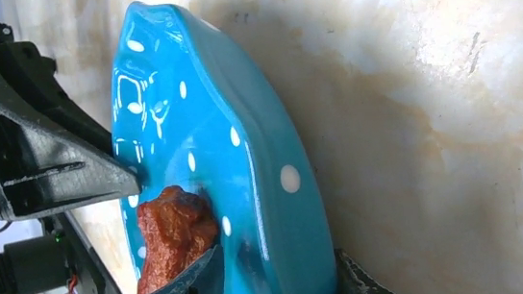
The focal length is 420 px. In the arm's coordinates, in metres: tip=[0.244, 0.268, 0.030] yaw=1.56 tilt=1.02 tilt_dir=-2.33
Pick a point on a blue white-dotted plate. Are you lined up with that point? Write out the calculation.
Blue white-dotted plate: at (204, 132)
Going straight down, the gripper lands at: (276, 257)
Error right in the image: about -0.042 m
Error up in the image: about 0.042 m
Image right, in the arm's axes = (cos(yaw), sin(yaw)) = (cos(1.56), sin(1.56)) = (0.011, 1.000)
Image up, in the arm's axes = (-sin(yaw), cos(yaw)) = (-1.000, 0.011)
Move = error right * image right + error up * image up = -0.042 * (0.011, 1.000) + 0.042 * (-1.000, 0.011) = (-0.042, -0.042) m
Goal = tip + move = (0.244, 0.268) + (-0.042, -0.042) = (0.202, 0.226) m
Length of the move = sqrt((-0.042)^2 + (-0.042)^2) = 0.059 m
Lined up (within 0.02 m)? 0.059 >= 0.02, so no
